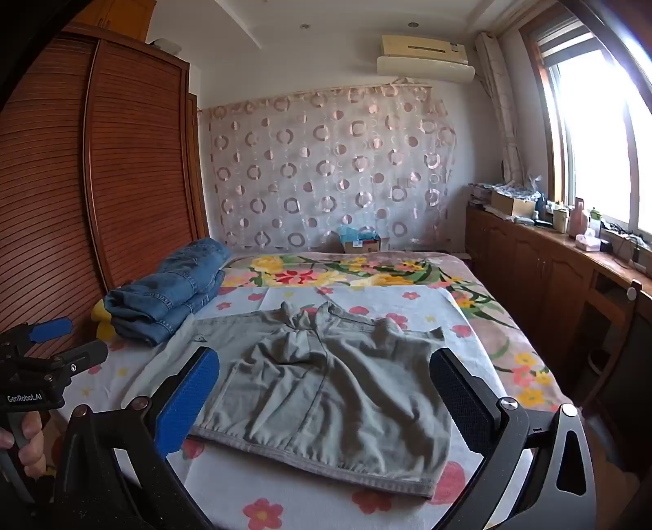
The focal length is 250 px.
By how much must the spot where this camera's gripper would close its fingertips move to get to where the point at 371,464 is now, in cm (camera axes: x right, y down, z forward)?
(3.9, 12.0, 4.4)

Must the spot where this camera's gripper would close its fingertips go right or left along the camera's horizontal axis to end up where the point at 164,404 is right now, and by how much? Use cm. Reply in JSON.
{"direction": "left", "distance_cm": 5.2}

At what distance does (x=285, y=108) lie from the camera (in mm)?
1811

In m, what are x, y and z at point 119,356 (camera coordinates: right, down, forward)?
(-0.355, 0.132, 0.319)

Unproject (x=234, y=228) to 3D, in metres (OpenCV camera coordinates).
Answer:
(-0.841, -0.492, 2.245)

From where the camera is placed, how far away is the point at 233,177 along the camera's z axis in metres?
2.069

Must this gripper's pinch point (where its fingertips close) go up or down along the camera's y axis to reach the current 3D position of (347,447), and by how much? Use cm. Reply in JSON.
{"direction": "down", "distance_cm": 11.3}

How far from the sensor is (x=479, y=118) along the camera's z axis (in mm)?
1630

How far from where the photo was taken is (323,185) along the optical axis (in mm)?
2055

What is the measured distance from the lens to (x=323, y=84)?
1.712 meters

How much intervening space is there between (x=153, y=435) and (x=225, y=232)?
2450mm

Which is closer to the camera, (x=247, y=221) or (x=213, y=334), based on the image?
(x=213, y=334)

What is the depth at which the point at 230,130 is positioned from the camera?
191.0cm

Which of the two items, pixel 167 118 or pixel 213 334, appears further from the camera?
pixel 167 118

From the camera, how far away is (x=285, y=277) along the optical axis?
1.287m

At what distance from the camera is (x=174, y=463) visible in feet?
0.552

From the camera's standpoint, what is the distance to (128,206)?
2.638ft

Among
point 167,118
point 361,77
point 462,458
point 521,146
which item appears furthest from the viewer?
point 361,77

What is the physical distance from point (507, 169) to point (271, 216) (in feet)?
6.874

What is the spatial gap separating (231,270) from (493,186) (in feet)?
6.709

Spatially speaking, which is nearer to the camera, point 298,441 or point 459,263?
point 298,441

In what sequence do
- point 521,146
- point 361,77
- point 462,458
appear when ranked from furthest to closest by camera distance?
point 361,77 → point 521,146 → point 462,458

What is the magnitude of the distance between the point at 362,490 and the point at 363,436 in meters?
0.054

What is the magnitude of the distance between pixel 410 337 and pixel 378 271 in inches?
39.58

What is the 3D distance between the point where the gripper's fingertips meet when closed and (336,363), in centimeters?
17.7

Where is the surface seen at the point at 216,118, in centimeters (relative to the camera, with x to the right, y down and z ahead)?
(-100.9, -152.2, 187.3)

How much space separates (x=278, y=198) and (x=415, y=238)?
4.147ft
